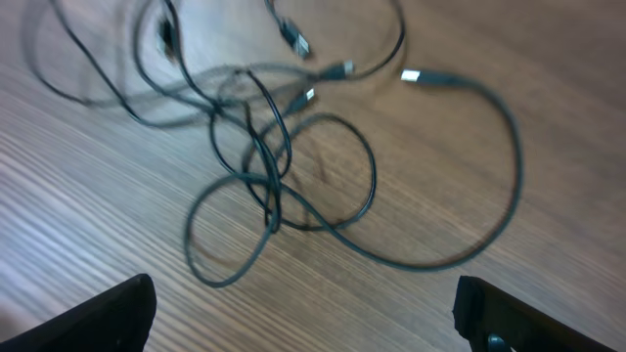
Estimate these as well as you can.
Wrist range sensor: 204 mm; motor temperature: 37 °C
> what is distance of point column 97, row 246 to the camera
27 centimetres
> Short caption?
Tangled dark cables on a wooden surface
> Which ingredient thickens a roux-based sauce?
Flour
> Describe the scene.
Several thin, dark cables lie loosely tangled on a brown wood-grain surface, with small connectors at some of their ends. Two black gripper fingers show at the bottom corners. The upper part of the view is somewhat blurry.
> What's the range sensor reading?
204 mm
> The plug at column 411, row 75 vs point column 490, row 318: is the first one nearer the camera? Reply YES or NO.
NO
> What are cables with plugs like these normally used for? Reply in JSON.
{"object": "cable", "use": "connecting electronic devices for power or data"}
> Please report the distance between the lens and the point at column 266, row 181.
26 centimetres
